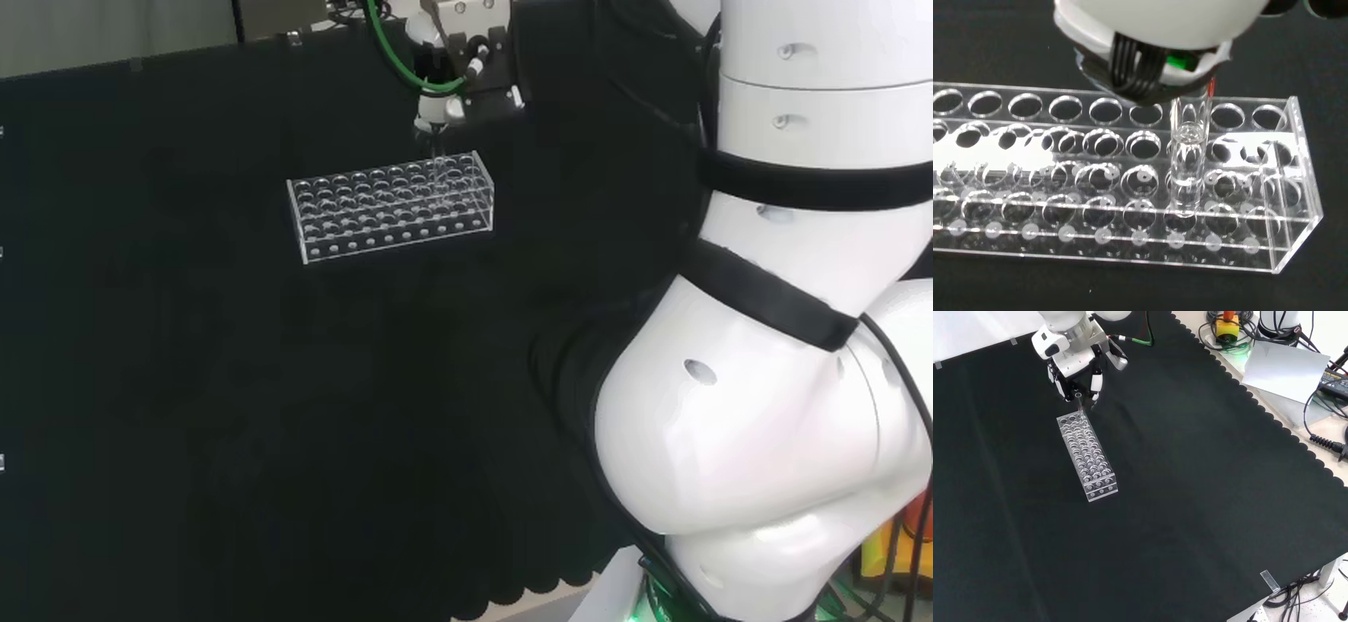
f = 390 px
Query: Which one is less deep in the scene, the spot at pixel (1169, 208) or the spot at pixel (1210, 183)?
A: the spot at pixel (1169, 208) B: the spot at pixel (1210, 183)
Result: A
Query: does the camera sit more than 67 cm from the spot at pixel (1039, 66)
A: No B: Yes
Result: A
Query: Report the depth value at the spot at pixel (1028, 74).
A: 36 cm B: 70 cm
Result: A
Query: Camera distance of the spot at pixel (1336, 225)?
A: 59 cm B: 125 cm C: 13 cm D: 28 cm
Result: D
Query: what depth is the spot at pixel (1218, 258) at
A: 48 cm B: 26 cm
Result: B
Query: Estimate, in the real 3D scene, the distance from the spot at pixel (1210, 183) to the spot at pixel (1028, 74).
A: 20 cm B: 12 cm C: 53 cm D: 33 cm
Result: A
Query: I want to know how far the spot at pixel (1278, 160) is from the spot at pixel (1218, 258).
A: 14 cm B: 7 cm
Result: B
